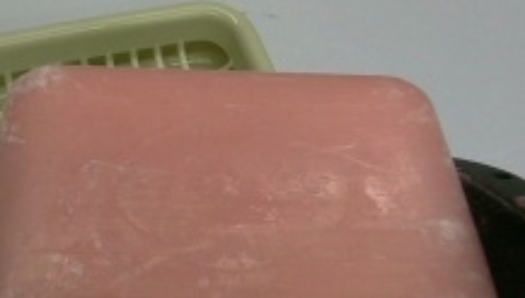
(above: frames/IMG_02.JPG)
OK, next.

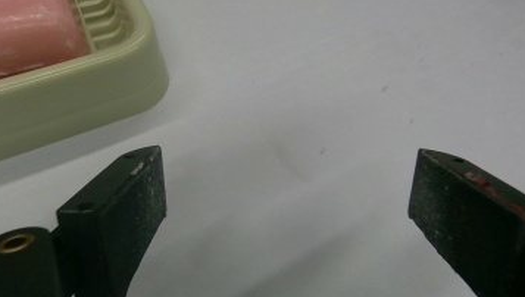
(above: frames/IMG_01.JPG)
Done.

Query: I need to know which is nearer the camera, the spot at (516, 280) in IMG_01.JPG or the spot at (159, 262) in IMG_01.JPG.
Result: The spot at (516, 280) in IMG_01.JPG.
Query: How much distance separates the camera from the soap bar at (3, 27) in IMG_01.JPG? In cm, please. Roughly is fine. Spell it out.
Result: Ten centimetres.
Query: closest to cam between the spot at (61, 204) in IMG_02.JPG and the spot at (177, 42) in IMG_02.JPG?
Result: The spot at (61, 204) in IMG_02.JPG.
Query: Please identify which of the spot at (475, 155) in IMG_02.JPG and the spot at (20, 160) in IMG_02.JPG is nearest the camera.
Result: The spot at (20, 160) in IMG_02.JPG.
